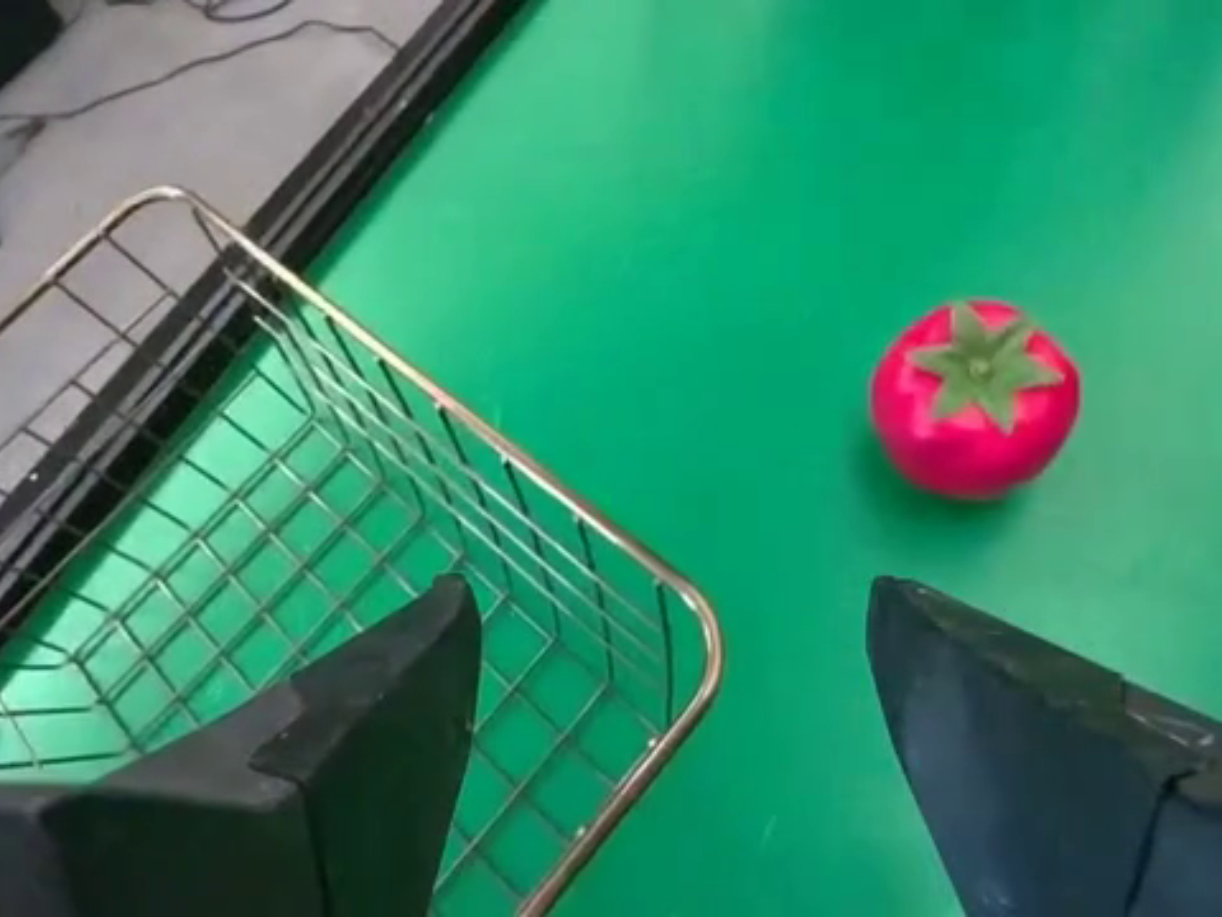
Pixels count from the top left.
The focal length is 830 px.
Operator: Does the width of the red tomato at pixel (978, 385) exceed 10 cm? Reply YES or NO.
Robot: NO
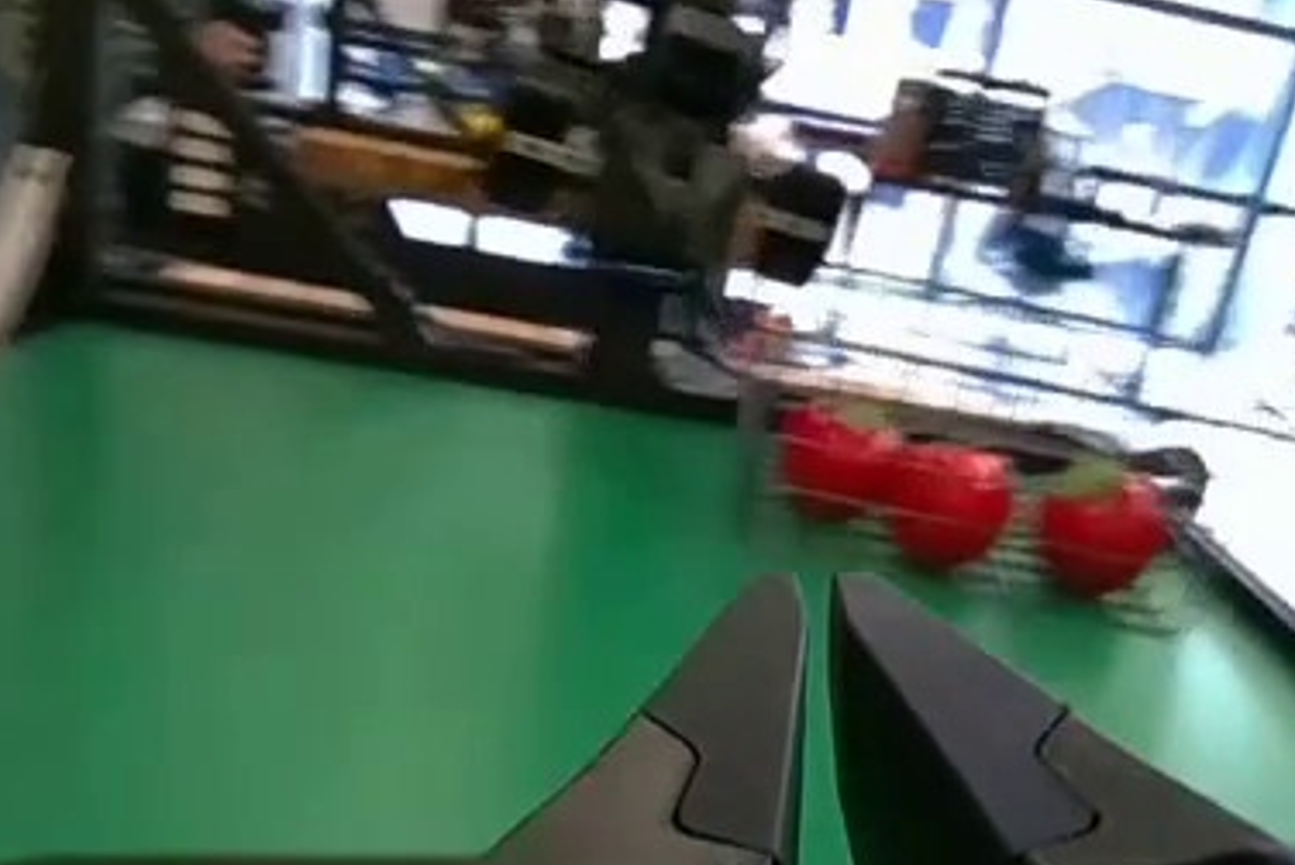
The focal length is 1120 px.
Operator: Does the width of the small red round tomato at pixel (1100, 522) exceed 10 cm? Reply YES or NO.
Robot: NO
